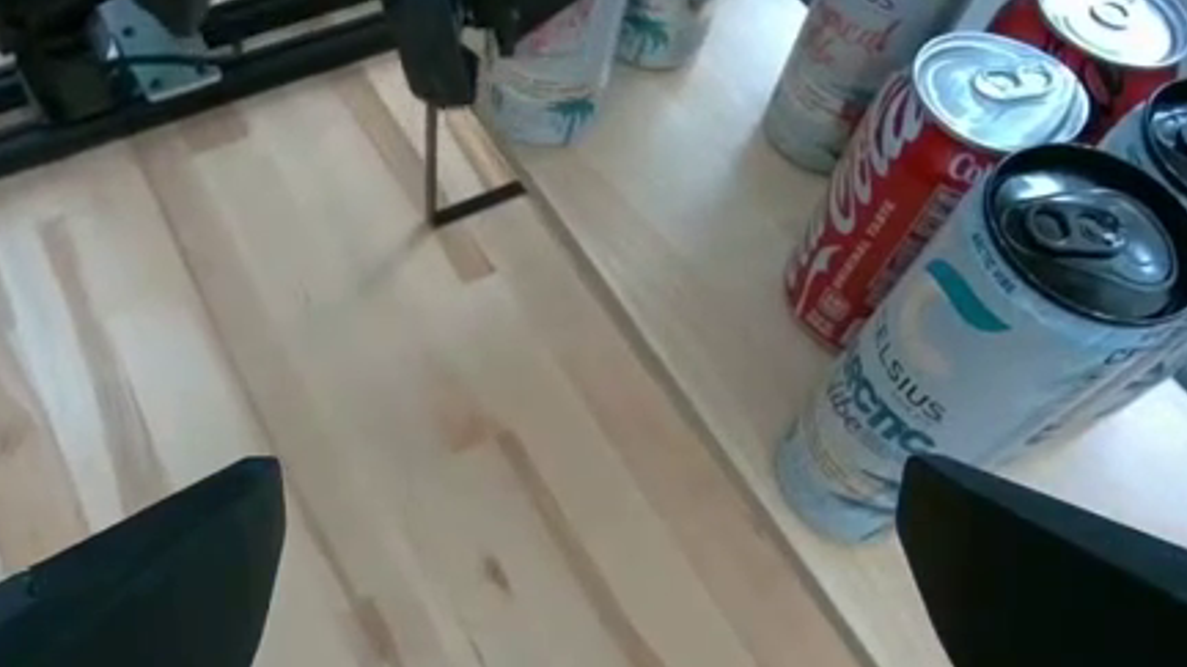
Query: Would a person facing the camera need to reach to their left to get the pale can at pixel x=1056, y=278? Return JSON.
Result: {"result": "yes"}
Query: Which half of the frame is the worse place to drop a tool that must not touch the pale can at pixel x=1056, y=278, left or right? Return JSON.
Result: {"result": "right"}
